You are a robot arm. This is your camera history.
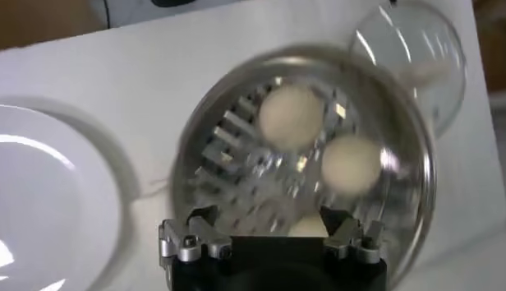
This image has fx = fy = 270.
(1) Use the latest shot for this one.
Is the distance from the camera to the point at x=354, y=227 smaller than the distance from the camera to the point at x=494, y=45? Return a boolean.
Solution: true
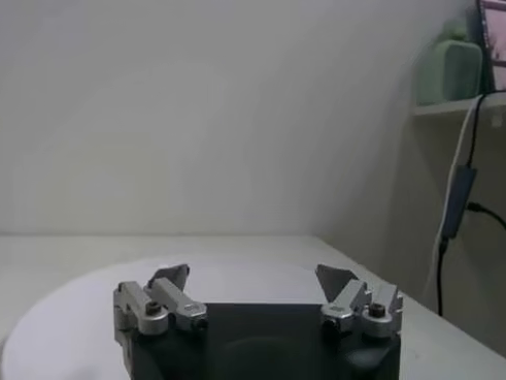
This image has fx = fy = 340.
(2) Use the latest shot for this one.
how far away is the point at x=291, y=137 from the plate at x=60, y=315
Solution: approximately 0.530 m
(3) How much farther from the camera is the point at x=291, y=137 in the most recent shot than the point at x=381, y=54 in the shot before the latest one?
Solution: 0.178 m
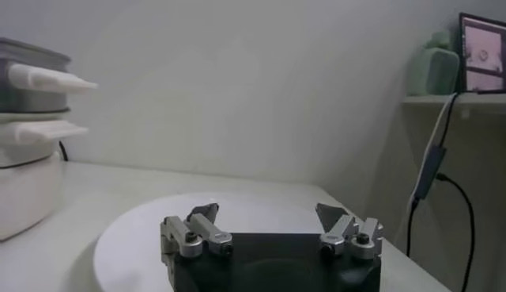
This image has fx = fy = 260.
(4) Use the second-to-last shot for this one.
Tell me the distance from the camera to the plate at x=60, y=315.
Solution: approximately 0.296 m
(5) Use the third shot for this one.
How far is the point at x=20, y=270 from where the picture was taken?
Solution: approximately 0.261 m
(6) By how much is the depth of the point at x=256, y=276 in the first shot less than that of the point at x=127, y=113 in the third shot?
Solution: 0.496 m
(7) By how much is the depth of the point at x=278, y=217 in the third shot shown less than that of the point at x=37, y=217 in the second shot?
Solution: 0.137 m
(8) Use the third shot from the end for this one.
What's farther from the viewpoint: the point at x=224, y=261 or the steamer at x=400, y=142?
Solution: the steamer at x=400, y=142
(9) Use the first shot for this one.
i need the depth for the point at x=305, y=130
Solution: approximately 0.298 m
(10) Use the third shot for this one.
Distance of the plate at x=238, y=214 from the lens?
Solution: approximately 0.453 m
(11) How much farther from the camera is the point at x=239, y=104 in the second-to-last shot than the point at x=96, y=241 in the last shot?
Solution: 0.343 m
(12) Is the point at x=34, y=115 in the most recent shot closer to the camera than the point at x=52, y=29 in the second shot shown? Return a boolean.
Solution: true
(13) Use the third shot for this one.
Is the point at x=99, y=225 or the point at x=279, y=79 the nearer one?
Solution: the point at x=99, y=225
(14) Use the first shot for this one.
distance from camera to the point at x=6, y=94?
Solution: approximately 0.394 m
